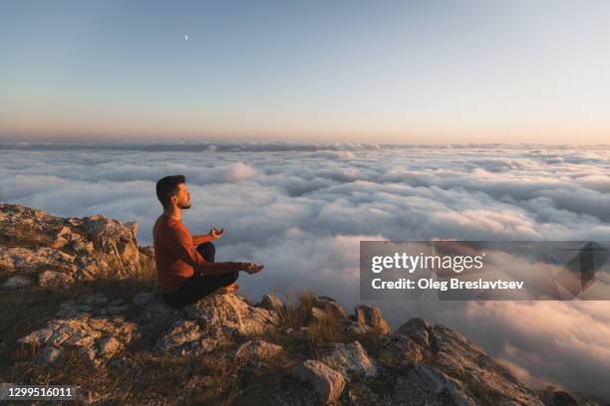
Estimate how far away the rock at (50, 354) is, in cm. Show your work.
Edges: (39, 354), (61, 354)
Physical span ≈ 26.8 cm
Span in the image = 61 - 39 = 22 px
Focal length ≈ 280 px
Depth = focal length × physical span / span in the image = 280 × 26.8 / 22 = 341.1 cm
